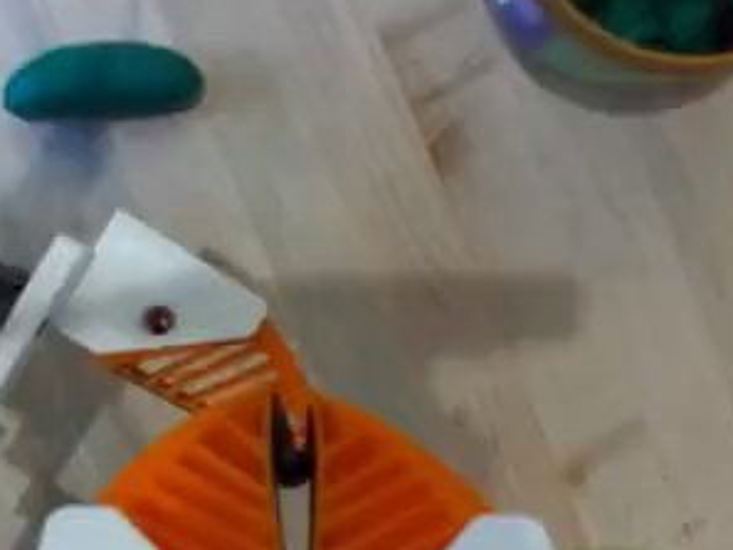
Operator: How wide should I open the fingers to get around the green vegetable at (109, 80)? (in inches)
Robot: Approx. 1.3 in.
